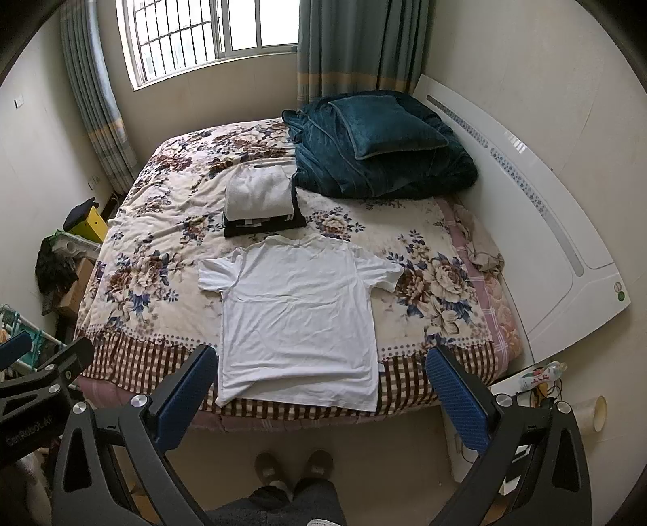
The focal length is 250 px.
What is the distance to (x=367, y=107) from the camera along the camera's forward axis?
1073mm

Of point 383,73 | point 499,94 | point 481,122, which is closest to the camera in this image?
point 499,94

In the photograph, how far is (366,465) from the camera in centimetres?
84.2

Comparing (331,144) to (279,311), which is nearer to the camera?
(279,311)

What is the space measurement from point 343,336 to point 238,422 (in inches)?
15.99

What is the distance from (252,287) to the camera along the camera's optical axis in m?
0.778

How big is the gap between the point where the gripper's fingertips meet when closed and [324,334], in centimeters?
60.1

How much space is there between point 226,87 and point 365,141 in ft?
4.490

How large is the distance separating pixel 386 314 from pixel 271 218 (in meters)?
0.538

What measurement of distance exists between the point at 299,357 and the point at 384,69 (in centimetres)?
188.1

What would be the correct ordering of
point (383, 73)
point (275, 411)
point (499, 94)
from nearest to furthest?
point (275, 411), point (499, 94), point (383, 73)

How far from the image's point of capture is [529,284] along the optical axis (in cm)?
73.5

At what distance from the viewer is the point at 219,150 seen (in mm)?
1253

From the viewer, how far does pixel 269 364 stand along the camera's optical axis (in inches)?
25.51

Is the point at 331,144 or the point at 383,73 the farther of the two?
the point at 383,73

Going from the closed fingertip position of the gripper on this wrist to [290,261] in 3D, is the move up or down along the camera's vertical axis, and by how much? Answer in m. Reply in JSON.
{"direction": "up", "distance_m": 0.079}

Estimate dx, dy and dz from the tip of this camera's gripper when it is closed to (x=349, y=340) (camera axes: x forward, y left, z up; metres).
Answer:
(0.576, -0.077, -0.159)

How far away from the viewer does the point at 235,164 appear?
3.810 feet

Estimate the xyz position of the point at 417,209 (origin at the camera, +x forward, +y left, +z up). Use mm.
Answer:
(1035, -424, 287)

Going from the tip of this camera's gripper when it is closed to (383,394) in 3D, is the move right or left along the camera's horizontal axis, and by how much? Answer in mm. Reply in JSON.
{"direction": "right", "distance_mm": 171}

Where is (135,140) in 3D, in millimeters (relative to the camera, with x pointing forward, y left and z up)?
(1511, 1694, 1204)

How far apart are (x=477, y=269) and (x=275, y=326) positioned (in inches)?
32.38

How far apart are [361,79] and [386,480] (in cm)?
242.0

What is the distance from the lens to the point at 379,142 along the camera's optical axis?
869 millimetres

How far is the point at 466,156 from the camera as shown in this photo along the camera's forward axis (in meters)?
0.941

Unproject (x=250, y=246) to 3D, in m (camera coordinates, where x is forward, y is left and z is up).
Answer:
(0.870, 0.262, 0.098)

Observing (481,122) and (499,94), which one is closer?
(499,94)
